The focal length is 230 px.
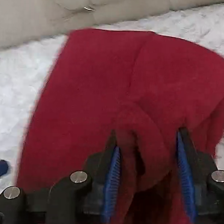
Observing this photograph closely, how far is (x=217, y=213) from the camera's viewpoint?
66mm

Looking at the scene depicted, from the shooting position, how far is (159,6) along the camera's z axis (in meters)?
0.36

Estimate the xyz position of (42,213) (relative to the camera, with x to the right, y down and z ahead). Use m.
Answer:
(-0.026, 0.037, 0.074)

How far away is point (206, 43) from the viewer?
10.73 inches

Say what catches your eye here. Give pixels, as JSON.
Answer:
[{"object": "red garment", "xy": [123, 87]}]

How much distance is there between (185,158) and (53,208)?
0.189ft

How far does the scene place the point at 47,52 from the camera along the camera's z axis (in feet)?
1.41

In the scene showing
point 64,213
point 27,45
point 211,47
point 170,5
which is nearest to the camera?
point 64,213

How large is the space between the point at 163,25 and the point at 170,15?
0.04 metres

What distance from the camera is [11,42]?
54.5 centimetres

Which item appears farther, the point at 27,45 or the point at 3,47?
the point at 3,47

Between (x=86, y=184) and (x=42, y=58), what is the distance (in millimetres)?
390

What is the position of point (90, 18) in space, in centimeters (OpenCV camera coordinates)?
(-4.8, -18.1, 41.8)

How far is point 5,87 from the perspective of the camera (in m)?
0.42

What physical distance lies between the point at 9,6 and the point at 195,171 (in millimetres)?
533

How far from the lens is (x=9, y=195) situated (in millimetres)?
76

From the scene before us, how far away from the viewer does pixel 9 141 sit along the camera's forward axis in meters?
0.33

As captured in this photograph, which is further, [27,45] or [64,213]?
[27,45]
